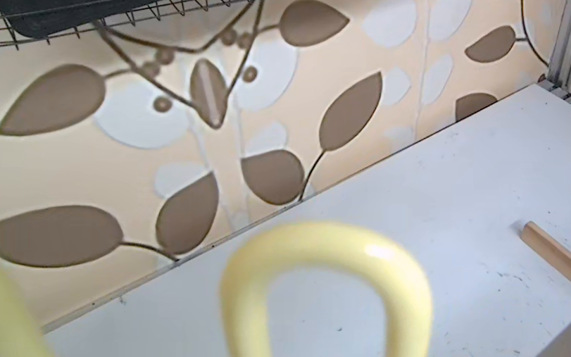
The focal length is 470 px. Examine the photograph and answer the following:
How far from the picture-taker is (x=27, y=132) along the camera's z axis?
0.447 m

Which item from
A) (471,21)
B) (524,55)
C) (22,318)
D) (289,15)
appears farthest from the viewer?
(524,55)

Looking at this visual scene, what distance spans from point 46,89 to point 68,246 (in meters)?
0.160

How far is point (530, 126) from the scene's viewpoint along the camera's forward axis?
65.3 cm

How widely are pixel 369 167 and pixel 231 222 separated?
7.49 inches

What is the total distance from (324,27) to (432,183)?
0.240 metres

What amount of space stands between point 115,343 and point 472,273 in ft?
1.202

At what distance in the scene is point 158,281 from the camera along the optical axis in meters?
0.561

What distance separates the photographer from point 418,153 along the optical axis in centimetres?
64.4

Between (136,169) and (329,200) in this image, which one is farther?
(329,200)

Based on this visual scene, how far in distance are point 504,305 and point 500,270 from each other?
1.67 inches

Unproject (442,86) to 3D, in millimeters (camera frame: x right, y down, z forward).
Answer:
(231, -125, 649)

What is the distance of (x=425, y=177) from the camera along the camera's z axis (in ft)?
2.002

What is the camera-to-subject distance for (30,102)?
434mm

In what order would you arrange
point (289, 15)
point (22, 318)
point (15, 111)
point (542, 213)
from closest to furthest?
point (22, 318) → point (15, 111) → point (289, 15) → point (542, 213)

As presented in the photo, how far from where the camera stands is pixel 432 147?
649 millimetres

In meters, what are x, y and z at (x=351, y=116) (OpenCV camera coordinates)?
(0.090, -0.076, 0.601)

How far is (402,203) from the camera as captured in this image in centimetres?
58.5

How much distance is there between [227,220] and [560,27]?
607 millimetres

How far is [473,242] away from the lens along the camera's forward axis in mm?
527

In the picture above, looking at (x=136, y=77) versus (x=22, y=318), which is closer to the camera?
(x=22, y=318)

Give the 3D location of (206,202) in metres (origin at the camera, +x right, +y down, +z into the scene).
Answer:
(-0.082, 0.023, 0.572)

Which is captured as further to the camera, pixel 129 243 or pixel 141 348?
pixel 129 243
